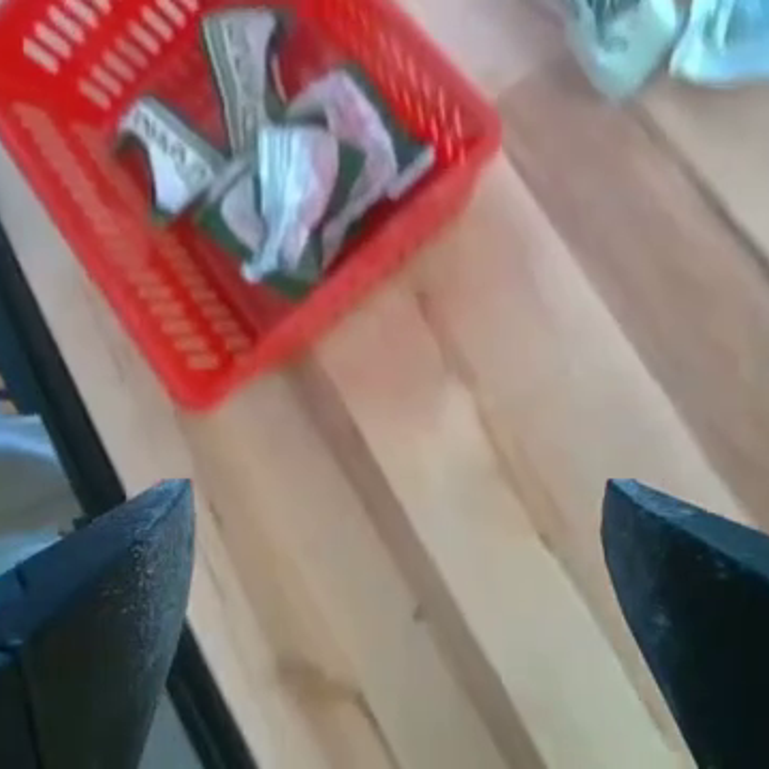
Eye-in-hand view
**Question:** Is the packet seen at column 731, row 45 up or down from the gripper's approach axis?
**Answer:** Up.

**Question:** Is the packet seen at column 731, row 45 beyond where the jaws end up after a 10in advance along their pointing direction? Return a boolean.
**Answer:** False

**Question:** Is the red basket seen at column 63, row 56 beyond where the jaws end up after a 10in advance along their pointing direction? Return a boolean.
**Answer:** False

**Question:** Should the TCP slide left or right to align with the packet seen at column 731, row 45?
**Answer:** Right.

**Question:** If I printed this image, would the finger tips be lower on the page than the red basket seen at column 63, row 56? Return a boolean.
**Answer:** True.

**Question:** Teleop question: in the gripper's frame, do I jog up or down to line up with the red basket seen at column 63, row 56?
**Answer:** Up.

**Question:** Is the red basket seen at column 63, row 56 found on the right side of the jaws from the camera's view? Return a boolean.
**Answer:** False

